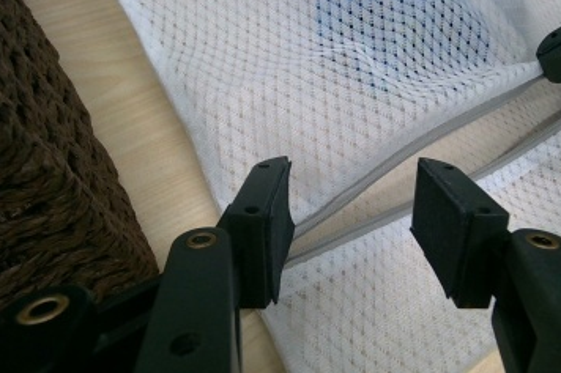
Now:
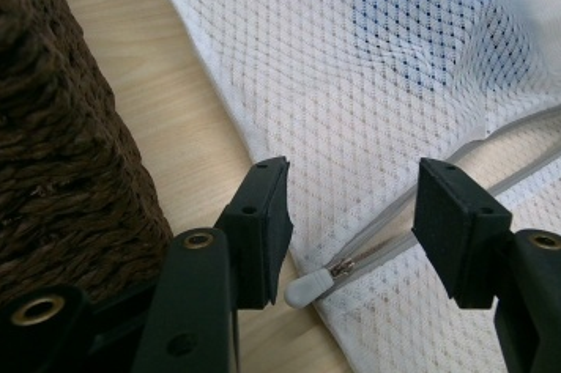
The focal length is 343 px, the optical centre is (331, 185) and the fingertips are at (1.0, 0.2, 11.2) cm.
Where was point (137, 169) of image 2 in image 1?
[110, 187]
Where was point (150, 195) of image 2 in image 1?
[124, 212]
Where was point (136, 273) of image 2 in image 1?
[113, 287]
